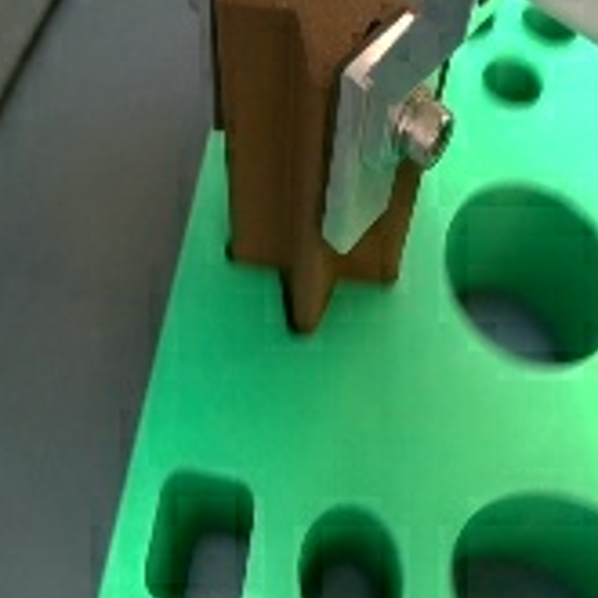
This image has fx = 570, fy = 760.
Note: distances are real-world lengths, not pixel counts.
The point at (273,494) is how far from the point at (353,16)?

9.0 cm

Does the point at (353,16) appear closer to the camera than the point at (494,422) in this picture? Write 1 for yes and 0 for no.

1

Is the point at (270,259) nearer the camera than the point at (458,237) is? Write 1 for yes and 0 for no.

1

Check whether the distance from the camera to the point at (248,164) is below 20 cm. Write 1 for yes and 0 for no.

1

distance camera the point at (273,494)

14.9 cm

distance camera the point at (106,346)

22.4 cm

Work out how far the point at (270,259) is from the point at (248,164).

2.7 cm

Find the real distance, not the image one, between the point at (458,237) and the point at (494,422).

5.8 cm

